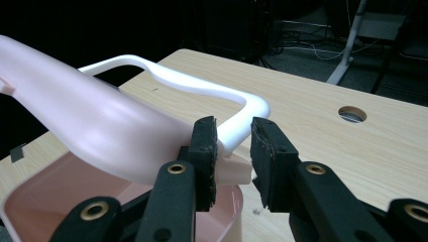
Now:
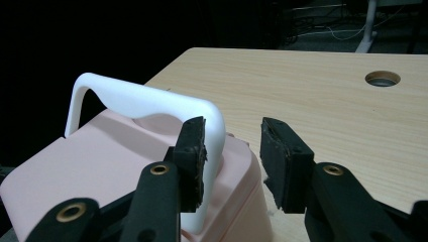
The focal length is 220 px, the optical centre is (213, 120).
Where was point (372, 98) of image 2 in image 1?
[342, 131]
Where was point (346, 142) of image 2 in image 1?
hidden
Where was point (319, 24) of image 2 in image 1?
[304, 40]
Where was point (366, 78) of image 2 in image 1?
[340, 110]
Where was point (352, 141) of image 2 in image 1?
hidden
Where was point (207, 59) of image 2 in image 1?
[197, 65]
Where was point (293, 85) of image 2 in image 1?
[275, 106]
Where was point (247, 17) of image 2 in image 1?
[239, 22]
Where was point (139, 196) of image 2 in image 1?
on the gripper
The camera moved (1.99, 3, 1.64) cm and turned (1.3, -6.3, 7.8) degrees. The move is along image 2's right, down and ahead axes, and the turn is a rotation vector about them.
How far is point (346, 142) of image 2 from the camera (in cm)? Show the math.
In image 1: hidden, so can't triangulate
Depth ≈ 31.3 cm
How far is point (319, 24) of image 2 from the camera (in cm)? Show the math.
In image 1: (304, 40)
Lens distortion: small
Corrected for the turn = (304, 40) rotated by (-1.3, 6.3, -7.8) degrees = (321, 28)
Disparity in y = 28 − 24 = 4 px, too small to triangulate
Depth ≈ 192.8 cm
